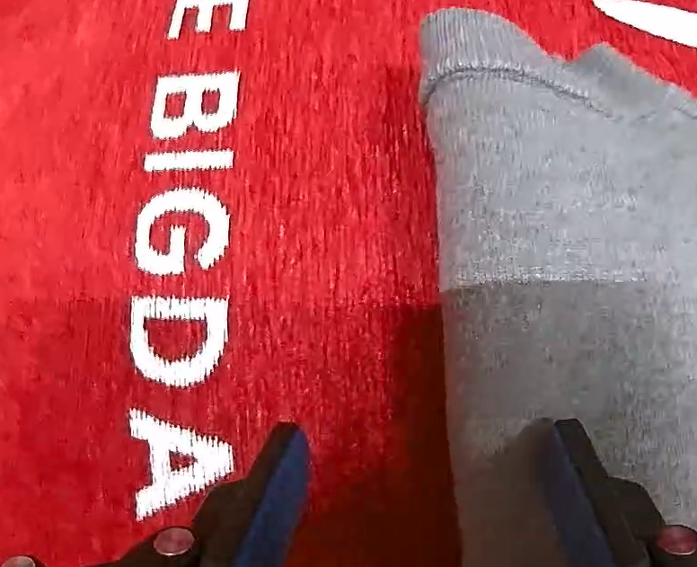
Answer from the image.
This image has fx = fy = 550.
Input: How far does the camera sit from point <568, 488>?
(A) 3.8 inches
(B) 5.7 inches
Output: A
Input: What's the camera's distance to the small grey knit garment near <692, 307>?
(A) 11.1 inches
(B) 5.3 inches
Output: B
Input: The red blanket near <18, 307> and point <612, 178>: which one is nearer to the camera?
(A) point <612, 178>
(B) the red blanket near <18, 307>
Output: A
